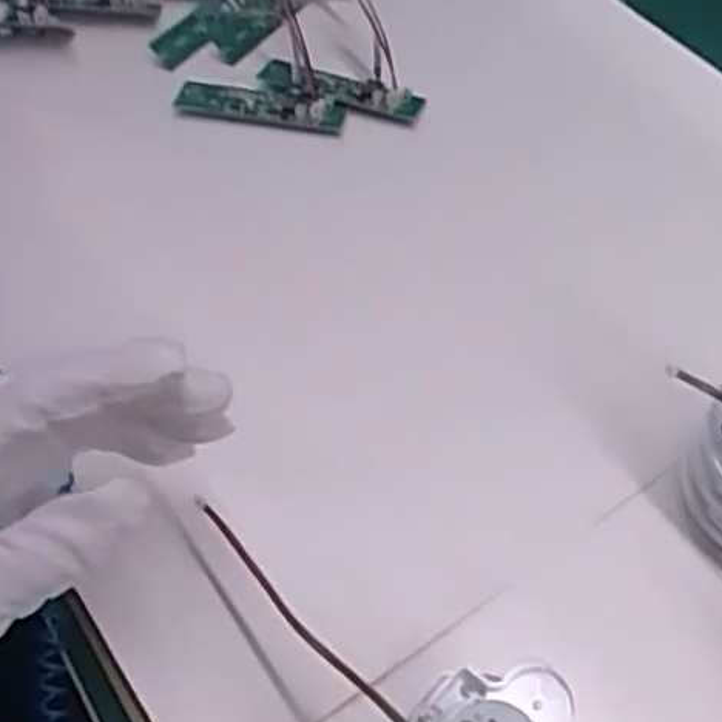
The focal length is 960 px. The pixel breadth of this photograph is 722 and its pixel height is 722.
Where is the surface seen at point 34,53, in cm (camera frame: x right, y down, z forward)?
(-16.8, -15.8, 50.8)

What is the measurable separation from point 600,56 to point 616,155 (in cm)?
6.1

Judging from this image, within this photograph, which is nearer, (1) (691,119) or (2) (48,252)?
(1) (691,119)

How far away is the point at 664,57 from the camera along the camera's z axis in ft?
1.59

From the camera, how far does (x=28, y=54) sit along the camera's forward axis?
508mm

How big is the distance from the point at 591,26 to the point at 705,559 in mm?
318

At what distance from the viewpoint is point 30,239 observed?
57.9 cm

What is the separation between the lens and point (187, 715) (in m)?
0.30

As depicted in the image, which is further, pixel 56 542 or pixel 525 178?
pixel 525 178

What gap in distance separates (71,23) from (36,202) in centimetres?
10.5

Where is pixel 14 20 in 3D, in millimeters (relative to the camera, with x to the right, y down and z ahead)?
(-177, -174, 505)

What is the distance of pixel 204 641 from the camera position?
0.32m

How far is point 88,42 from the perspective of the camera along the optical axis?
0.51m

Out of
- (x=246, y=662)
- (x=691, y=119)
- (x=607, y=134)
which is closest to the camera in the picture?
(x=246, y=662)

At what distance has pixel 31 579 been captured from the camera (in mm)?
275

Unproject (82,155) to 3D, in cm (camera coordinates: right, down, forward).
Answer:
(-15.0, -11.1, 53.0)

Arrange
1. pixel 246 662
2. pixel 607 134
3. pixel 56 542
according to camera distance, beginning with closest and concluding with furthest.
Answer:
1. pixel 56 542
2. pixel 246 662
3. pixel 607 134

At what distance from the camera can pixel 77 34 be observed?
0.51 meters

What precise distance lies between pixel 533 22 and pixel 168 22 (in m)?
0.20

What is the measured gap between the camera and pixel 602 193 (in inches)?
22.78

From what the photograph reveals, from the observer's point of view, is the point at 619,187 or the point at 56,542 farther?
the point at 619,187

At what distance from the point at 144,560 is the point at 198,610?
2.5 cm

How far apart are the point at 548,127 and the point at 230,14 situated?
0.625 ft
